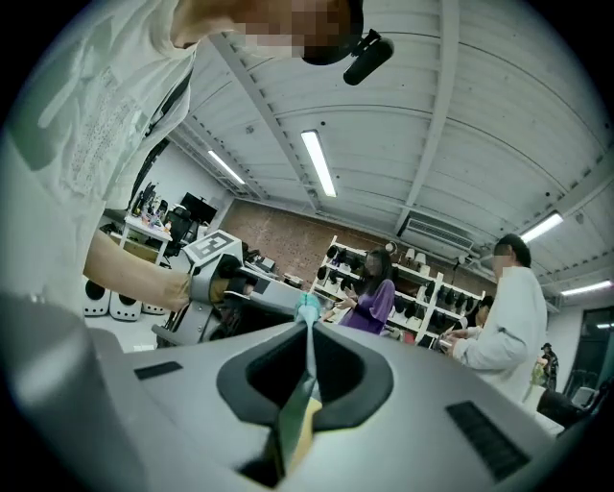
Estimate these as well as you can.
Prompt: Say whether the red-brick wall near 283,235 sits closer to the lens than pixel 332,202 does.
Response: nope

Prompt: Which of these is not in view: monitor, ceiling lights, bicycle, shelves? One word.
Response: Bicycle

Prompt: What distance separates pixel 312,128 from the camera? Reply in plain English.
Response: Pixel 312,128 sits about 5.5 ft away.

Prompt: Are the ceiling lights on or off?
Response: Switched on

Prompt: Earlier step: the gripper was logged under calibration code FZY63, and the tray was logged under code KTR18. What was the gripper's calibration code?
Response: The gripper's calibration code was FZY63.

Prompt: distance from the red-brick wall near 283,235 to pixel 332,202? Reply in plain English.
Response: Looks like 5.3 ft.

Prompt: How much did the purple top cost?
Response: I can't tell the top's price from a photo.

